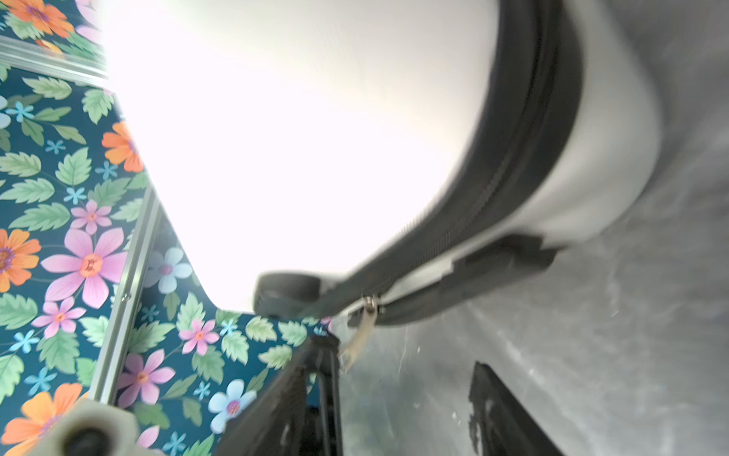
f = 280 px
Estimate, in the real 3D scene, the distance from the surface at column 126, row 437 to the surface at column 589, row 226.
About 9.6 in.
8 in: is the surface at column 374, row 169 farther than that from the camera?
No
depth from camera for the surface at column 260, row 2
Roughly 2.6 in from the viewpoint.
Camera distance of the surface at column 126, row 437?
The surface at column 126, row 437 sits about 5.6 in away.
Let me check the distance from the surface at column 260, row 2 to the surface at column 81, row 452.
7.0 in or so.
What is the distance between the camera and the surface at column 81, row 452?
Around 5.1 in.
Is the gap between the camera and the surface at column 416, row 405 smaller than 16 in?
Yes
